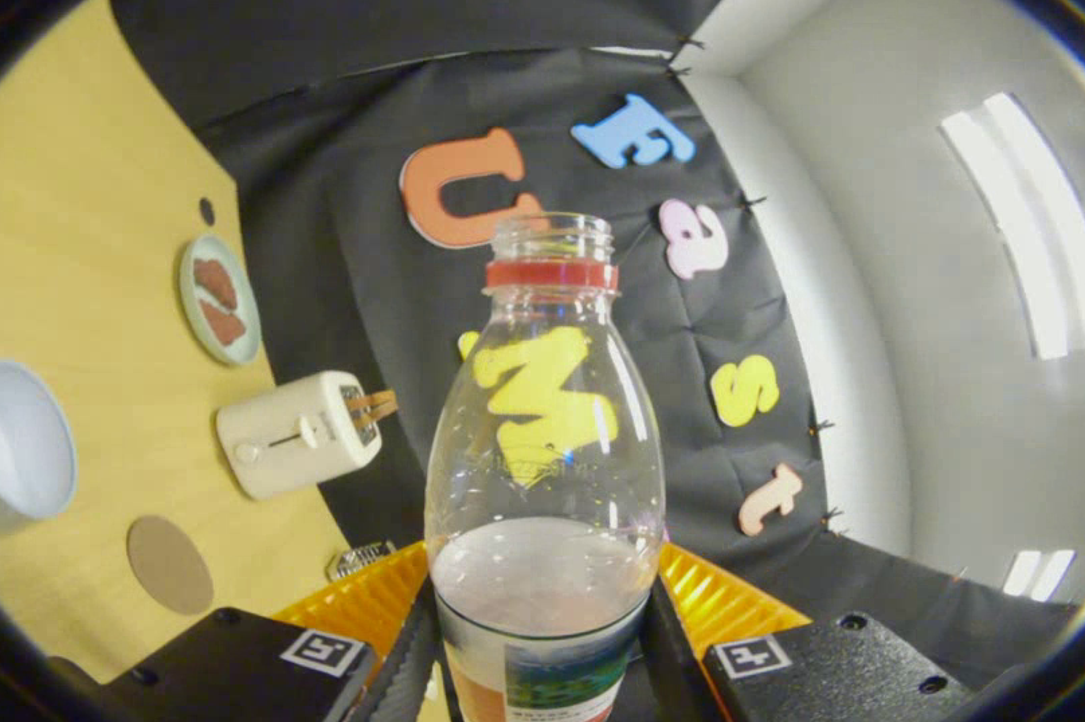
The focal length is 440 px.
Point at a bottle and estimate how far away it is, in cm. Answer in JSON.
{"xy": [545, 517], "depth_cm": 8.9}
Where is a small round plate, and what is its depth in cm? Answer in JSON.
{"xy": [204, 248], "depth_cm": 49.1}
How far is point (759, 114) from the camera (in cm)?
150.5
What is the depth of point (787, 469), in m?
1.17
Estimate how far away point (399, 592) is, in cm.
9.9
